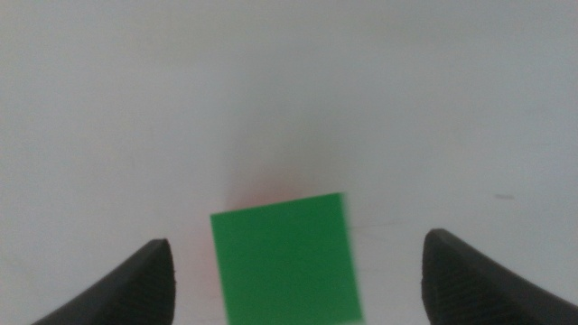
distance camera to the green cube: 139 mm
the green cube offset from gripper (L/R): left 6 mm
